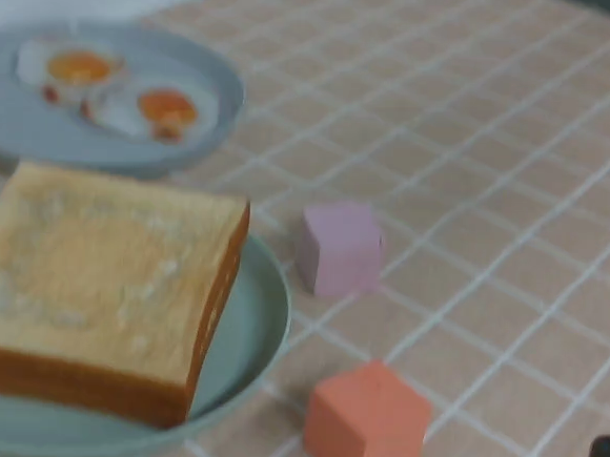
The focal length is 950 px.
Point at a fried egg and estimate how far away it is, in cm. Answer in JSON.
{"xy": [67, 66], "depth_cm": 62.5}
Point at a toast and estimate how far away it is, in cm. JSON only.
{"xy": [67, 318], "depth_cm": 39.1}
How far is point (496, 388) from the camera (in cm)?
43.8
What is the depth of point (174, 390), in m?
0.374
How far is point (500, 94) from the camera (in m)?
0.674
